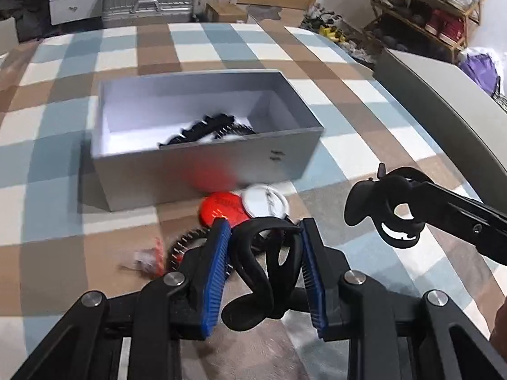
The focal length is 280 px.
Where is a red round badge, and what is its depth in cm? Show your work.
Location: (224, 205)
Edges: (199, 209), (244, 209)
Apparent span = 244 - 199 = 45 px
Actual span ~ 3.6 cm
Distance = focal length * actual span / apparent span = 280 * 3.6 / 45 = 22.4 cm
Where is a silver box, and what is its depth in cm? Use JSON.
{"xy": [129, 2], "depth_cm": 108.1}
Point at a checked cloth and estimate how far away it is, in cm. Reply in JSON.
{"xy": [29, 168], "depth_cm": 19.8}
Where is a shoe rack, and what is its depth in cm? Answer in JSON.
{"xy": [474, 14], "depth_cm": 98.0}
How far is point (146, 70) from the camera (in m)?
0.34
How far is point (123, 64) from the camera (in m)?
0.35
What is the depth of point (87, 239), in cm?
17.6
